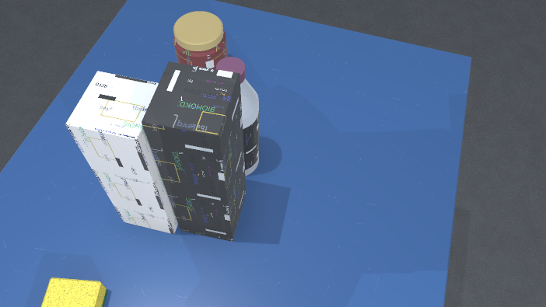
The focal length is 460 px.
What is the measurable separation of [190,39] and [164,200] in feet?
0.765

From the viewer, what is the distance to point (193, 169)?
0.422m

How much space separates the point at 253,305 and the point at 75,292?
0.635 ft

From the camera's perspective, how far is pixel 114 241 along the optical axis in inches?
21.61

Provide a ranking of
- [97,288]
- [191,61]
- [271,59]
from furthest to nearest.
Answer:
[271,59] > [191,61] > [97,288]

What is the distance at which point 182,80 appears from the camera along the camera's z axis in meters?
0.398

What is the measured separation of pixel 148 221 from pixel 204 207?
0.311ft

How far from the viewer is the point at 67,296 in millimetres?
481

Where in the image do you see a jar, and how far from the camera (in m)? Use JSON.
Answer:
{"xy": [200, 40], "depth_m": 0.607}

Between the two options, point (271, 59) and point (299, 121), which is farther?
point (271, 59)

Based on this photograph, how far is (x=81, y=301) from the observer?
0.479 m

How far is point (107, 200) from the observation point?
1.898 feet

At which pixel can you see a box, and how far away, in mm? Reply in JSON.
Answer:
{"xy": [122, 148], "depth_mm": 405}

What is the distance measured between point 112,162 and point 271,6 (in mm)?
1748

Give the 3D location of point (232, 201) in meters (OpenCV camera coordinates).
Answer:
(-0.044, 0.053, 0.497)

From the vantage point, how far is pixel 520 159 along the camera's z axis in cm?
162.8

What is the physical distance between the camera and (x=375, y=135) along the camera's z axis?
645 mm

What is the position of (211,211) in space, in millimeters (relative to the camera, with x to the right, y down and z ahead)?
(-66, 63, 492)

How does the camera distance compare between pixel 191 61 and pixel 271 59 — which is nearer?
pixel 191 61
